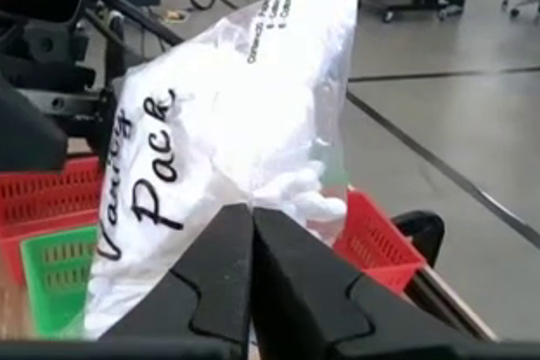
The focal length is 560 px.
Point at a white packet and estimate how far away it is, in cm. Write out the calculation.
Location: (231, 109)
Edge pixels: (111, 136), (342, 153)
Size in the image = sqrt((342 - 111)^2 + (153 - 136)^2) = 232 px
True size ≈ 5.8 cm
Distance = focal length * true size / size in the image = 560 * 5.8 / 232 = 14.0 cm
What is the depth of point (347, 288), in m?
0.07
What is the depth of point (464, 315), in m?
0.46
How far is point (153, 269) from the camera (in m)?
0.13
